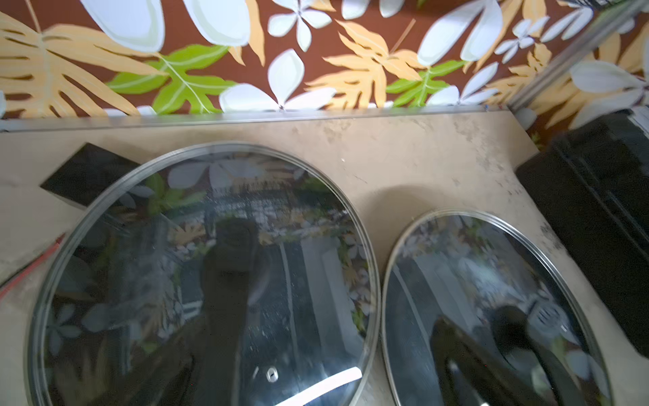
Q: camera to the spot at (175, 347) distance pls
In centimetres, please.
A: 7.6 centimetres
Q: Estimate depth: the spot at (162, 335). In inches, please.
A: 8.5 inches
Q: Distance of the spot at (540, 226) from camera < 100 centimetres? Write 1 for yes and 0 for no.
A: 1
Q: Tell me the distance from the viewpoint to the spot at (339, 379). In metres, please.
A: 0.210 metres
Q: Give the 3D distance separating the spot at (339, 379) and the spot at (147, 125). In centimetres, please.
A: 45.1 centimetres
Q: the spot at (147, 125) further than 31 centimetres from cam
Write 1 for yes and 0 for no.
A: 1
